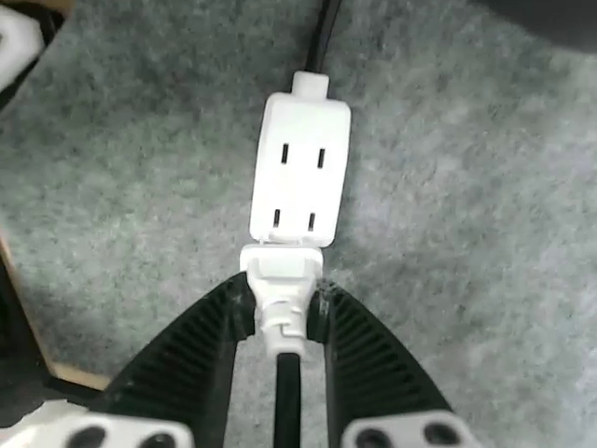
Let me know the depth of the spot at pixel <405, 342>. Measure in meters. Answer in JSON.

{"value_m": 0.198}

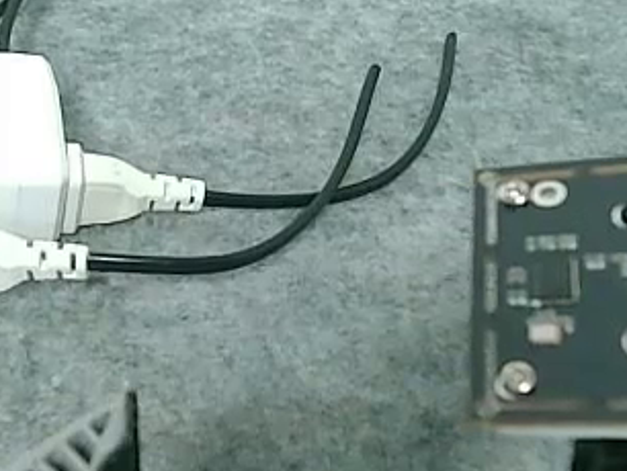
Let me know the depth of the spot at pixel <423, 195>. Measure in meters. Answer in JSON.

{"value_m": 0.210}

